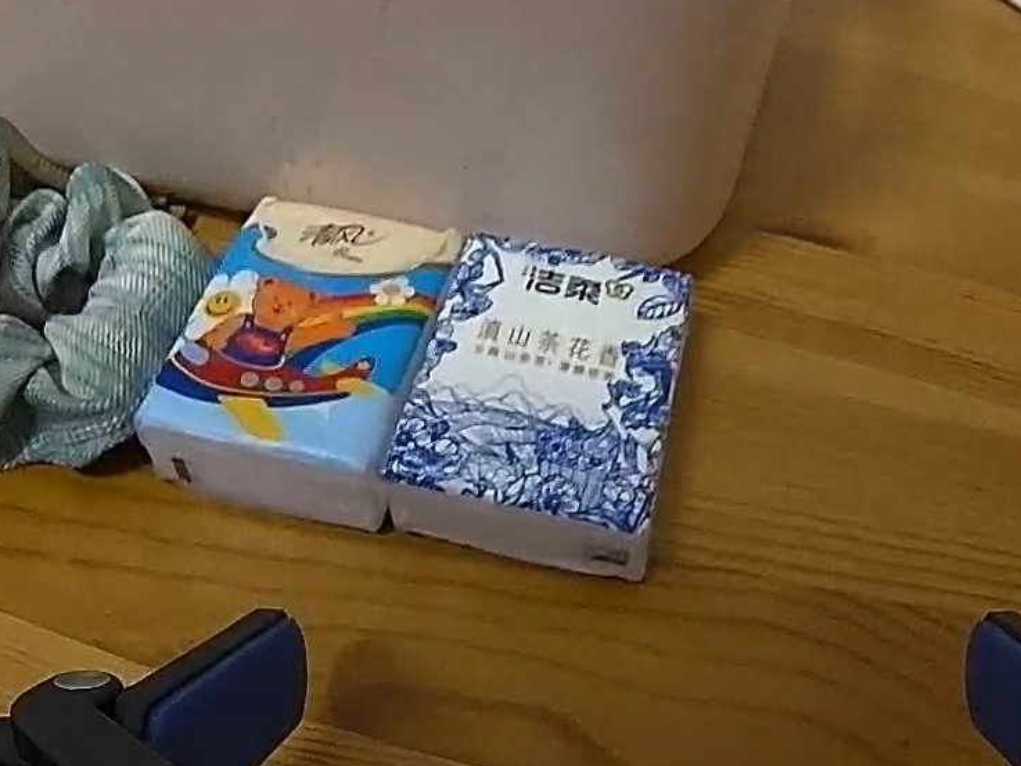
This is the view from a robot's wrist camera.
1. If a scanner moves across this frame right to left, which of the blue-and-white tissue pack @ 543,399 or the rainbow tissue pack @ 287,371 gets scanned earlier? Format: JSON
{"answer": "the blue-and-white tissue pack"}
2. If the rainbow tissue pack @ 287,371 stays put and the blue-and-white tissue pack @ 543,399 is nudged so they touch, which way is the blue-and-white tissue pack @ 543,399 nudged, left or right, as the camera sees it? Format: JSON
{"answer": "left"}
